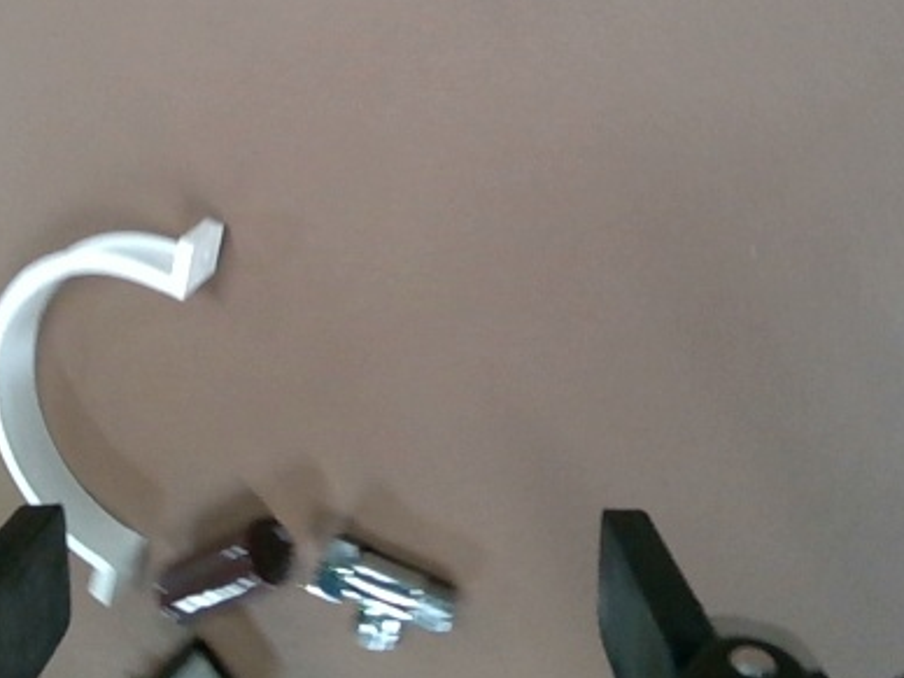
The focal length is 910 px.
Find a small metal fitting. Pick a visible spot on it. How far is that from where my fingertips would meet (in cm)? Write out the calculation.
Where the fingertips would meet: pixel (332, 558), depth ≈ 16.4 cm
Small metal fitting: pixel (394, 597), depth ≈ 37.5 cm
Ahead = object depth − fingertip depth = 37.5 − 16.4 = 21.1 cm
Right of the fingertips ≈ 1.3 cm
Down from the fingertips ≈ 9.6 cm
Straight-line distance = √(ahead² + right² + down²) = √(21.1² + 1.3² + 9.6²) = 23.2 cm
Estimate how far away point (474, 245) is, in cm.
33.7
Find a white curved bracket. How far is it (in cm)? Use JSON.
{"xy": [173, 266], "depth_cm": 36.5}
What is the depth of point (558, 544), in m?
0.358
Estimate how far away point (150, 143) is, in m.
0.377
